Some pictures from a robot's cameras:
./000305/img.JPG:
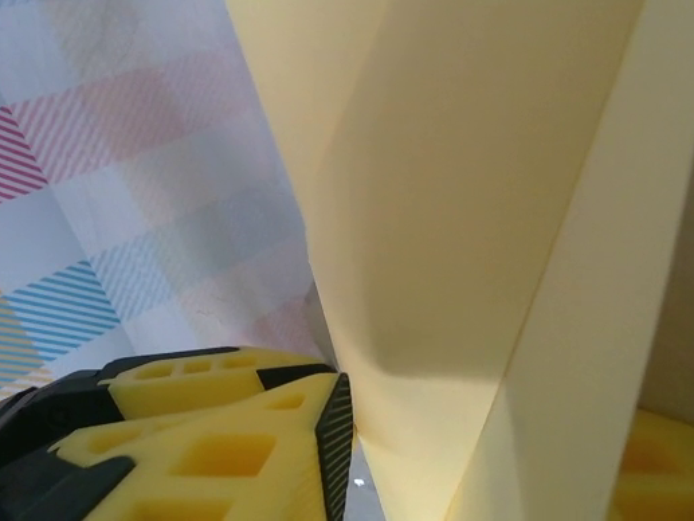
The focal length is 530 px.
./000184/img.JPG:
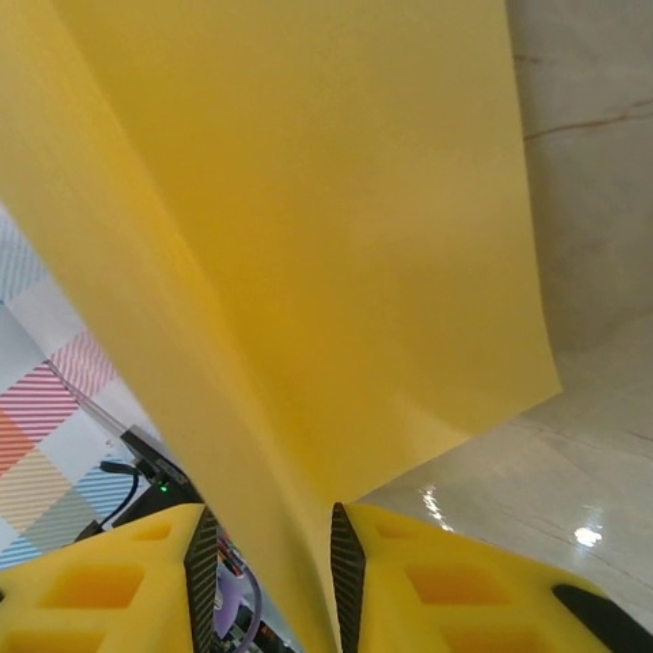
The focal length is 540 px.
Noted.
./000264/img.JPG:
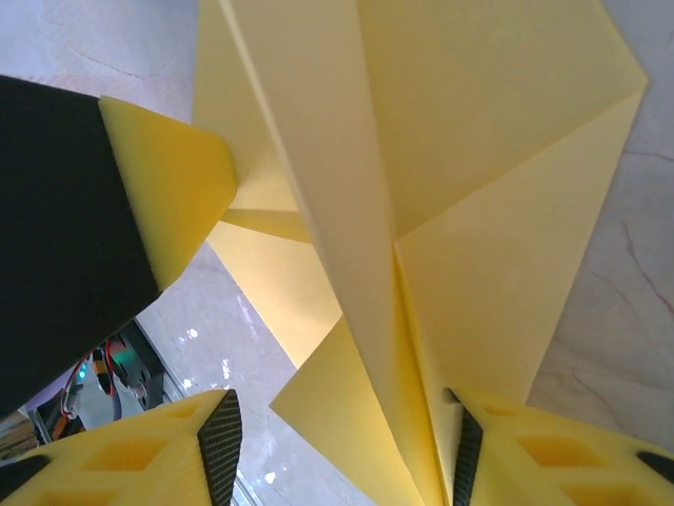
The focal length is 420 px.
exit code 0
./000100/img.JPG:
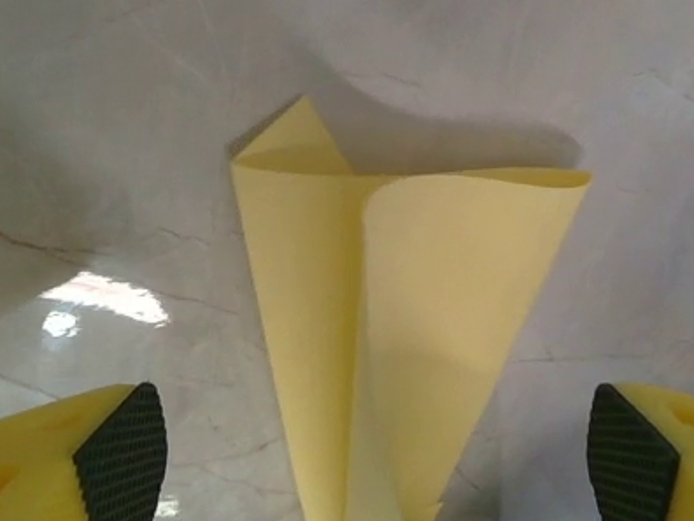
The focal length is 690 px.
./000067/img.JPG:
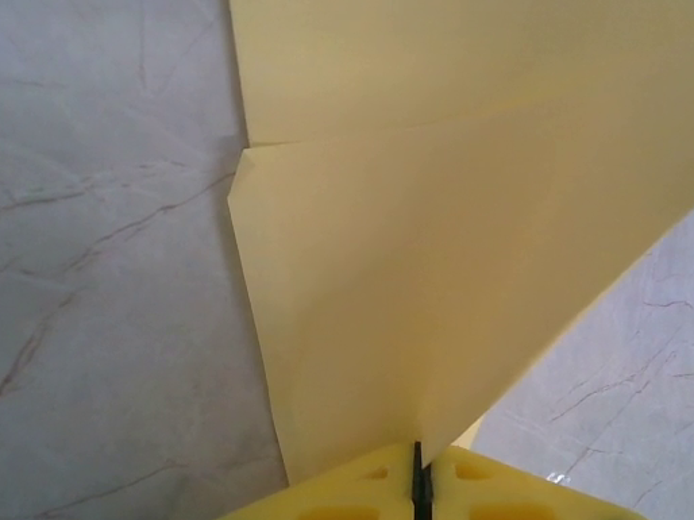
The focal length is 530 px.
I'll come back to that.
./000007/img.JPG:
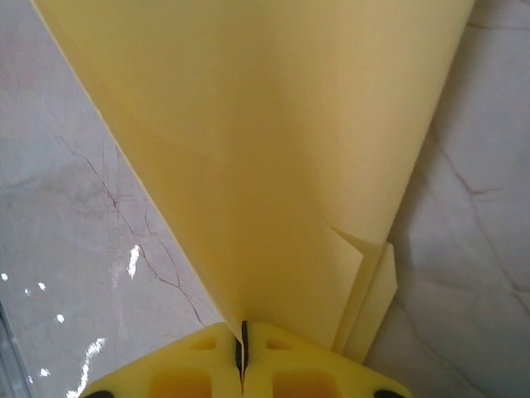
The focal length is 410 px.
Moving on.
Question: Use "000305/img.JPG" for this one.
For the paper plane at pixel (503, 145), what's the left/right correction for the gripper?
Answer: right 0.009 metres

